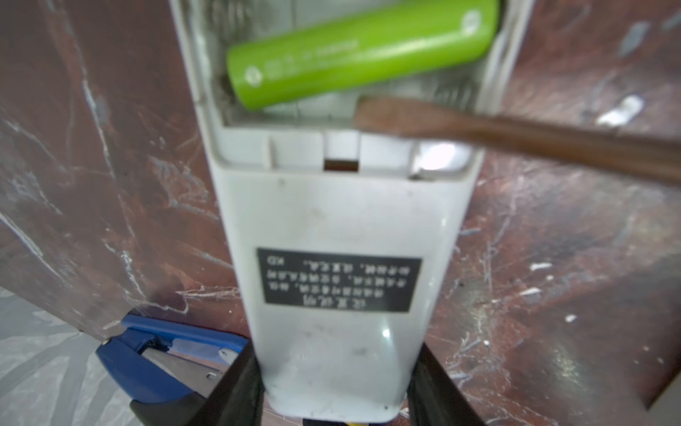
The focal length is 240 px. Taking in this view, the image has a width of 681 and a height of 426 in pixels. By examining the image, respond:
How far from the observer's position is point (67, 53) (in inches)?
3.14

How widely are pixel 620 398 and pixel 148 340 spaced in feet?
0.96

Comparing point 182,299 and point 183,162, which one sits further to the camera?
point 182,299

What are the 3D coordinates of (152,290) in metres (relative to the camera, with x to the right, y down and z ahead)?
(-0.135, 0.053, 0.173)

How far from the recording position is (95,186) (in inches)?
4.72

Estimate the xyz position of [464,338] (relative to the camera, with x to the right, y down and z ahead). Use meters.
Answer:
(0.053, 0.050, 0.101)

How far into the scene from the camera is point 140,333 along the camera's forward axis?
20.7cm

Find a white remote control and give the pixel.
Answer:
[331,222]

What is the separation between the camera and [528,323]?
0.09m

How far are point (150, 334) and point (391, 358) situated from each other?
22.9 centimetres

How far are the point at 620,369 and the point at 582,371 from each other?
0.035ft

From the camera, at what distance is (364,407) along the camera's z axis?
8.4cm

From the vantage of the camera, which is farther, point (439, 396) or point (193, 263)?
point (193, 263)

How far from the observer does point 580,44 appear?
45 mm

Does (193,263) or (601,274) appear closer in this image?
(601,274)

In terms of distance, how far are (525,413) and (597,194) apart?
0.398 ft

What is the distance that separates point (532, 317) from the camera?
0.277ft

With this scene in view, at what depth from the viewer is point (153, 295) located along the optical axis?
17.9 cm
